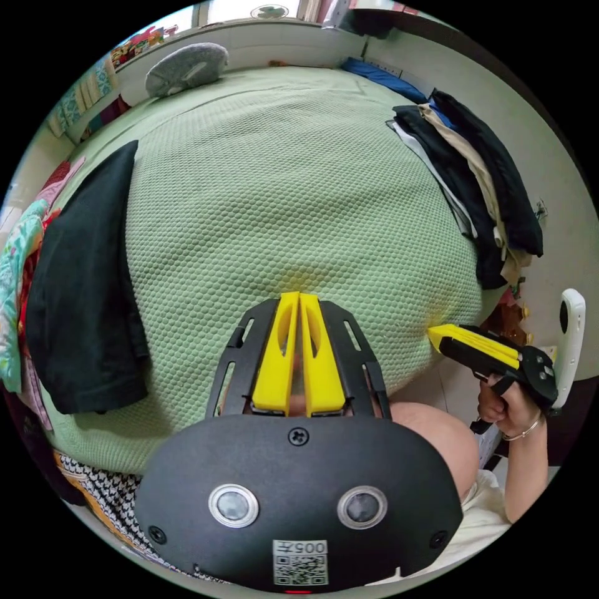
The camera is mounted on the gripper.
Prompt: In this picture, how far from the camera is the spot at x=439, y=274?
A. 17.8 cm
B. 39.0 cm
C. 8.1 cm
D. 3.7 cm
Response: A.

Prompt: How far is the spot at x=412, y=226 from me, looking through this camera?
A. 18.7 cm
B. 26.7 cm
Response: A.

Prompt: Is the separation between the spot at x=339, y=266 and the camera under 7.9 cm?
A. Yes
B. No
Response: B.

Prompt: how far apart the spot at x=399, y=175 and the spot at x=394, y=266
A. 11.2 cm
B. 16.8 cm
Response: B.

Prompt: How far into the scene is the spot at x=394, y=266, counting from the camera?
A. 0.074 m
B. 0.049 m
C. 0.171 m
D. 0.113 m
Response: C.

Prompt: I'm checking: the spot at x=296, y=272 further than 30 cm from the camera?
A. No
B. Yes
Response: A.

